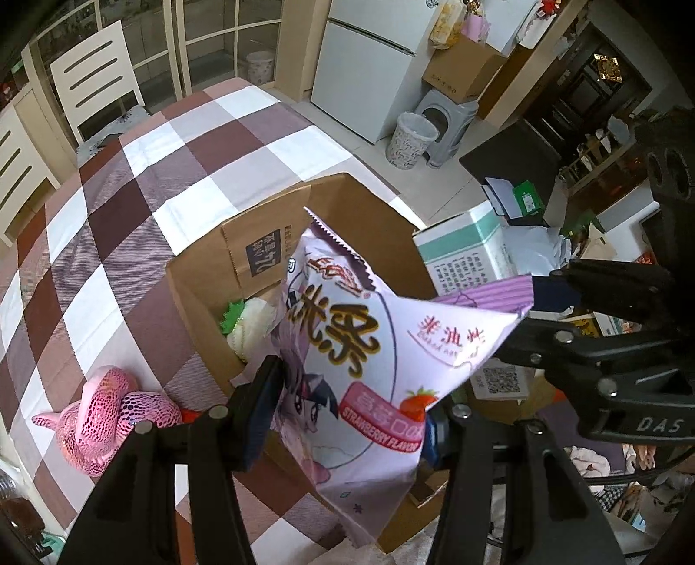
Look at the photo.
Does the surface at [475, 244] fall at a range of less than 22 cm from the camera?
Yes
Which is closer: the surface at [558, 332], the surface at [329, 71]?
surface at [558, 332]
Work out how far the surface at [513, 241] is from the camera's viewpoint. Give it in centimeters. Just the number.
133.2
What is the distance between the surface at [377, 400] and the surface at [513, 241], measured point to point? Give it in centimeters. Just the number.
165.7
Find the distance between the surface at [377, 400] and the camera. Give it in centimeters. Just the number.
6.4
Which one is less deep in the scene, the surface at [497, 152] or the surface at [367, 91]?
surface at [367, 91]
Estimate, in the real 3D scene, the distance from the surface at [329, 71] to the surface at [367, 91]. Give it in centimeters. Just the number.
28.6
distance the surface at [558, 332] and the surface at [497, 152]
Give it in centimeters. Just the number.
241.1
